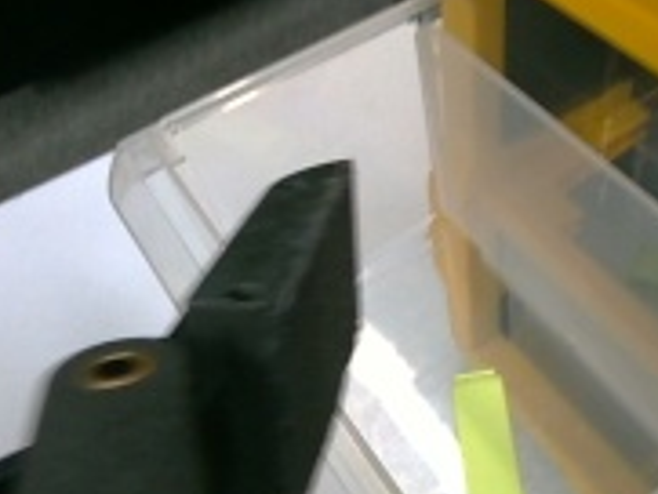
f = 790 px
Given the point at (56, 197) and the point at (387, 296), return the one closer to the camera.

point at (387, 296)

In terms of distance to the camera, which is greater: the point at (194, 227) or the point at (368, 49)?

point at (368, 49)

Please identify which of the point at (23, 161) and the point at (59, 281) is nearest the camera.

point at (59, 281)

At what distance from the camera does the point at (648, 59) appear in centimetres? Leave out the unit.

15.0

Distance of the point at (648, 59) relative to the point at (56, 197) in centimetres? Leave out the unit.

36.4

Between the point at (23, 161) and the point at (368, 49), what's the distance in centimetres? Leave out the unit.

128.9

